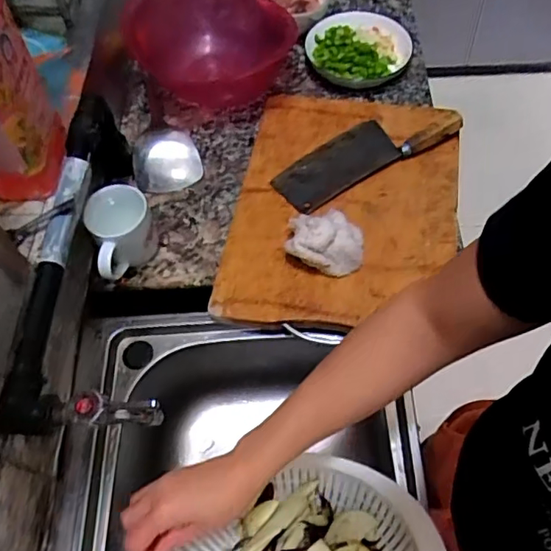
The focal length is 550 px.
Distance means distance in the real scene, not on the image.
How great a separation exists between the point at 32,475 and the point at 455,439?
422 mm

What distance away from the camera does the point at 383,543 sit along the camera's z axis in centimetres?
53.1

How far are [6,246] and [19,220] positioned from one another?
91 mm

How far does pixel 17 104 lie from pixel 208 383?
0.41 meters

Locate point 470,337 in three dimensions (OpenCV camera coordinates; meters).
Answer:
(0.146, 0.047, 0.397)

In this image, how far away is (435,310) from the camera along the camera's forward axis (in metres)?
0.39

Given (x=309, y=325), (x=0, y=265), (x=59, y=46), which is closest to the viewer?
(x=0, y=265)

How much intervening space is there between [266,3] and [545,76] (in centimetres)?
147.7

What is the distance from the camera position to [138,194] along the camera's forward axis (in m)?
0.71

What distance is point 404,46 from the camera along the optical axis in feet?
2.87

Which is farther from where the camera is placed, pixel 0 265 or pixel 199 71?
pixel 199 71

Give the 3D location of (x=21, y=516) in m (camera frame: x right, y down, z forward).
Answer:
(-0.239, 0.229, 0.531)

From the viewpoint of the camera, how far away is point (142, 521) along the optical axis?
1.475ft

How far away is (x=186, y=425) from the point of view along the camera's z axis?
30.09 inches

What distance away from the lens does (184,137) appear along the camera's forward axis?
80.7cm

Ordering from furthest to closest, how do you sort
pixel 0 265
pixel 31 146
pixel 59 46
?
pixel 59 46 → pixel 31 146 → pixel 0 265

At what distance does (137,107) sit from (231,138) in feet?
0.56

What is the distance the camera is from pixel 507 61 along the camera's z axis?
1.88 meters

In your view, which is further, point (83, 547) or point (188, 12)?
point (188, 12)

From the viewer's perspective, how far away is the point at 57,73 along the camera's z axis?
715mm

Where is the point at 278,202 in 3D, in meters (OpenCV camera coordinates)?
(0.005, -0.099, 0.743)

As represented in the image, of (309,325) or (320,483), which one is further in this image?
(309,325)

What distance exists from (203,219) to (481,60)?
1.51 m
